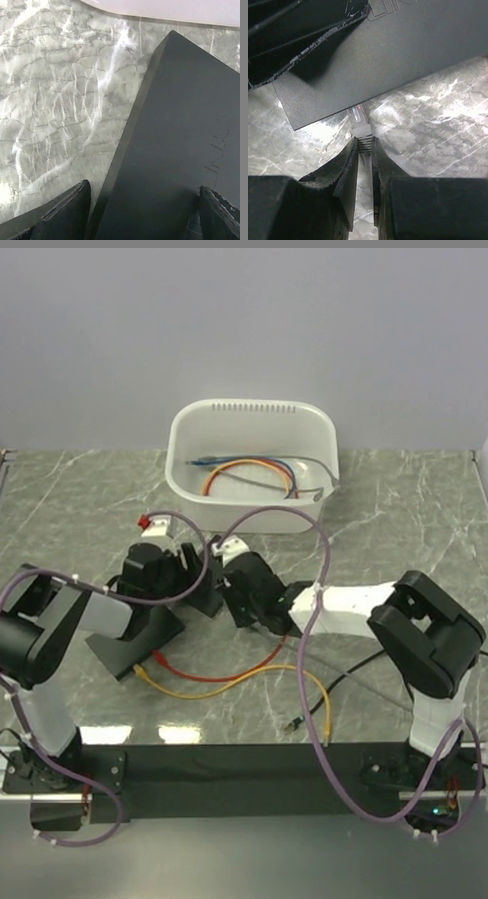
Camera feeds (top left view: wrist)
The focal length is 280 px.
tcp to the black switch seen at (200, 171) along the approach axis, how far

Still 1.3 centimeters.

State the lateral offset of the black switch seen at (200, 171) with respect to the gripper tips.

That's 3.0 centimeters to the right.

